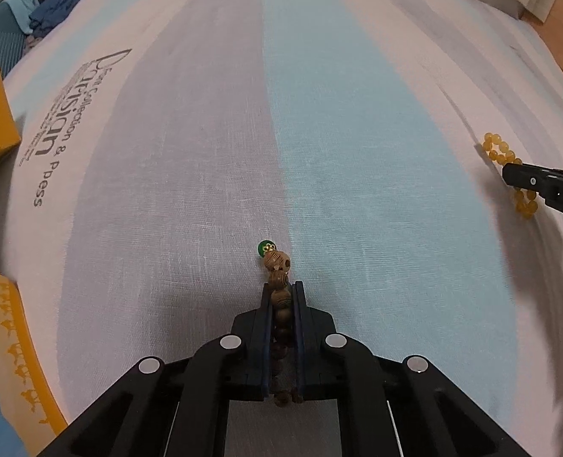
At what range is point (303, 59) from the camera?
226mm

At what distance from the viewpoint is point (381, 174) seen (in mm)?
163

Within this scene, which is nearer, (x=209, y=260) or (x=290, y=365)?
(x=290, y=365)

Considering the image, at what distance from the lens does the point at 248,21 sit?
0.275 meters

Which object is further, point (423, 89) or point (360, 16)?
point (360, 16)

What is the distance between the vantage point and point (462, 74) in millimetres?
256

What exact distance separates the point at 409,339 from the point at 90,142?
274 mm

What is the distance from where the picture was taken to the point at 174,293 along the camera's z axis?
12.5cm

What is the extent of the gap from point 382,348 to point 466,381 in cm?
6.8

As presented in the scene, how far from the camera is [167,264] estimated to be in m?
0.132

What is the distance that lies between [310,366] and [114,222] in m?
0.141

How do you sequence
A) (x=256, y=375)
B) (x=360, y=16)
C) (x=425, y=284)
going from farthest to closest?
(x=360, y=16)
(x=425, y=284)
(x=256, y=375)

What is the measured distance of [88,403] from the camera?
0.308 ft

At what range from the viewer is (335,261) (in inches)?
5.37

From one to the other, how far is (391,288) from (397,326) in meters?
0.021

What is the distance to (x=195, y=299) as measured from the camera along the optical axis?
0.409 ft

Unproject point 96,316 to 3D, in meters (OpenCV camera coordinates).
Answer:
(-0.106, 0.050, 0.116)

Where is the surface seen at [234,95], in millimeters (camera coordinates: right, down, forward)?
(-38, -109, 195)

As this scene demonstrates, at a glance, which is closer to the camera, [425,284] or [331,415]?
[331,415]

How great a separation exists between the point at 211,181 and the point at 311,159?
65mm

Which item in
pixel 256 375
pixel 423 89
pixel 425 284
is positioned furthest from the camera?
pixel 423 89

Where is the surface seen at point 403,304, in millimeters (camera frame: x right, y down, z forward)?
(66, 41, 127)

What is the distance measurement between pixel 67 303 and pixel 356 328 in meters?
0.170
